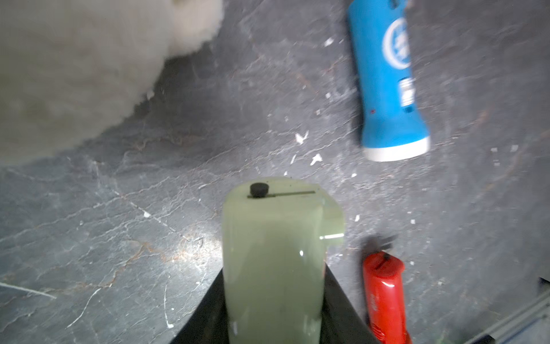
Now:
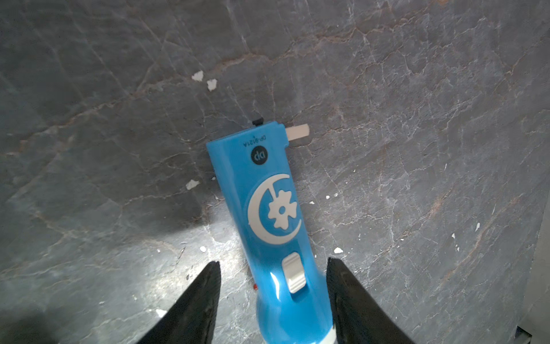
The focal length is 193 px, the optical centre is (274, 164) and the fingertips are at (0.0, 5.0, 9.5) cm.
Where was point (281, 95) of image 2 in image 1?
out of view
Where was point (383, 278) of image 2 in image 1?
[438, 169]
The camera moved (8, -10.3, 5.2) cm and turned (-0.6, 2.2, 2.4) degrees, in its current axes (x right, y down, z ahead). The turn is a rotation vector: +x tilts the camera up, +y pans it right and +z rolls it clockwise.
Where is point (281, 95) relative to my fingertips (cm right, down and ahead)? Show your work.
In image 1: out of view, so can't triangulate
Depth by eye ≈ 11.1 cm
Right of the camera ≈ 0.4 cm
Down from the camera ≈ -3.7 cm
Offset = (right, down, depth) - fingertips = (0.4, -3.7, 11.1) - (0.0, 5.0, 9.5) = (0.4, -8.7, 1.6) cm
Between the fingers? no
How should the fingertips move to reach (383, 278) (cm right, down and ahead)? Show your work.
In image 1: (438, 169)
Lens distortion: small
Without the rotation = (438, 169) rotated by (0.6, -2.2, -2.4) degrees = (426, 160)
Disparity in y = 160 - 278 = -118 px
Pixels from centre = 160 - 164 = -4 px
Depth = (focal length * move down - pixels from centre * move ahead) / disparity = (193 * (-10.3) - (-4) * 5.2) / (-118) = (-1987.9 - (-20.8)) / (-118) = -1967.1 / (-118) = 16.7 cm
Right of the camera ≈ 9.5 cm
Down from the camera ≈ 9.3 cm
Offset = (right, down, depth) - fingertips = (9.5, 9.3, 16.7) - (0.0, 5.0, 9.5) = (9.5, 4.3, 7.2) cm
Between the fingers? no
